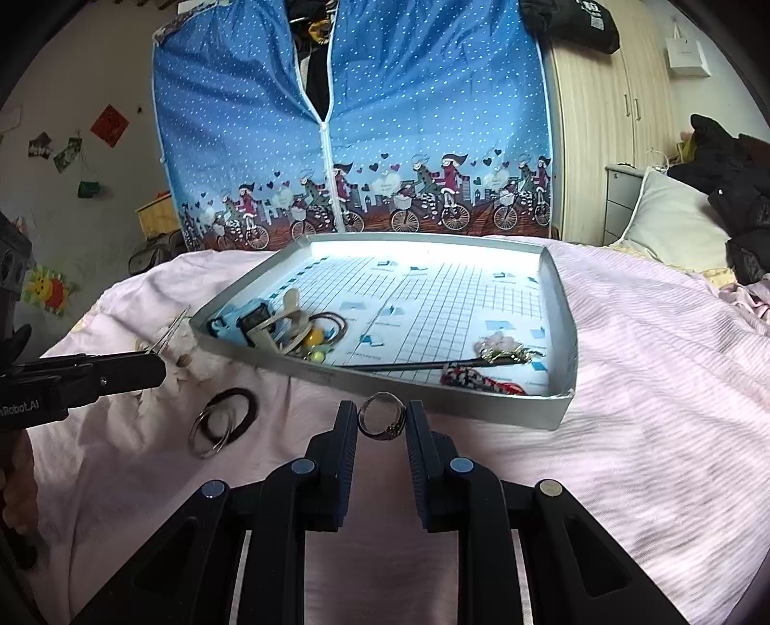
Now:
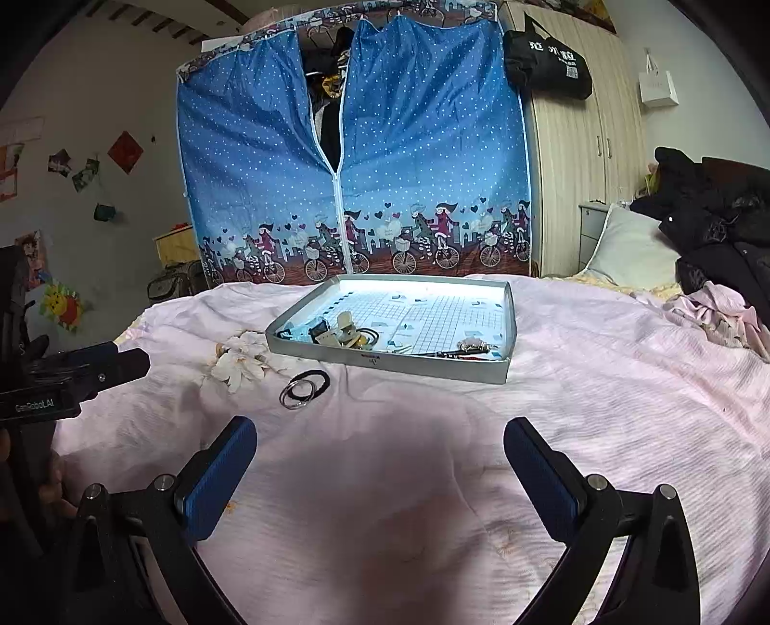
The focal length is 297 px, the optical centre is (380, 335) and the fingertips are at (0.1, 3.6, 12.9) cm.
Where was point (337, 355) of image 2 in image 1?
[274, 363]
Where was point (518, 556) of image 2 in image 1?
out of view
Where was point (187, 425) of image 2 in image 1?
[84, 465]
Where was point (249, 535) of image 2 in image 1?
out of view
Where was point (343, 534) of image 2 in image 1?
out of view
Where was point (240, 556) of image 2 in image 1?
out of view
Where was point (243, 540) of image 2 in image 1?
out of view
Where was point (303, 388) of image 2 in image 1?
[222, 420]
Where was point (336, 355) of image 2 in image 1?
[273, 362]
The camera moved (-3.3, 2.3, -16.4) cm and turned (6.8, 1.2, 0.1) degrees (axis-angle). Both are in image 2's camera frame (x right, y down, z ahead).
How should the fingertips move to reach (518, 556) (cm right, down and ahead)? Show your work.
In image 1: out of view, so can't triangulate
Depth by eye ~ 13.0 cm
Right of the camera ~ 8.5 cm
Down from the camera ~ 13.7 cm
From the fingertips = (right, down, depth) - fingertips = (8.5, 13.7, 13.0) - (0.1, 3.6, 12.9) = (8.4, 10.1, 0.1) cm
If I closed now, would that point be between the fingertips? no
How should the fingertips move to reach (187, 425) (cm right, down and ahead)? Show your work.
In image 1: (84, 465)
Lens distortion: too large to triangulate
Depth by eye ~ 26.8 cm
Right of the camera ~ -21.5 cm
Down from the camera ~ 10.0 cm
From the fingertips = (right, down, depth) - fingertips = (-21.5, 10.0, 26.8) - (0.1, 3.6, 12.9) = (-21.6, 6.4, 13.9) cm
If I closed now, would that point be between the fingertips? no
